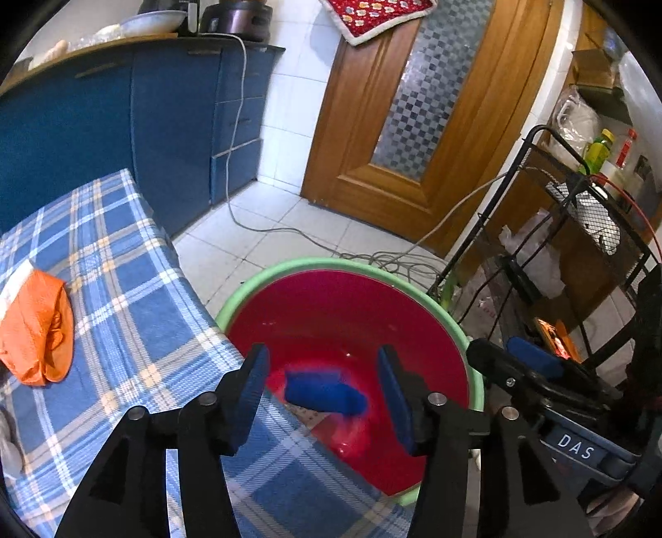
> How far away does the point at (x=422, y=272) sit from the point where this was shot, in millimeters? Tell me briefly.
The estimated depth of the point at (x=422, y=272) from the camera is 1178 mm.
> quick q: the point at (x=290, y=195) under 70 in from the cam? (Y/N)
Y
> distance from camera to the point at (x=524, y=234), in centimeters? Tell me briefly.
Relative to the camera, the point at (x=524, y=234) sits at a depth of 37.9 cm.
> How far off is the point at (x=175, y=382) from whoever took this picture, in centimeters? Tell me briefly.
Seen from the camera, the point at (x=175, y=382) lies at a depth of 12.8 cm.
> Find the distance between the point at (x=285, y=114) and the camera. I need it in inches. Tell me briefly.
Along the camera's viewing axis, the point at (x=285, y=114) is 41.7 in out.
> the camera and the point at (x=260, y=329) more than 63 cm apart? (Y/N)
N
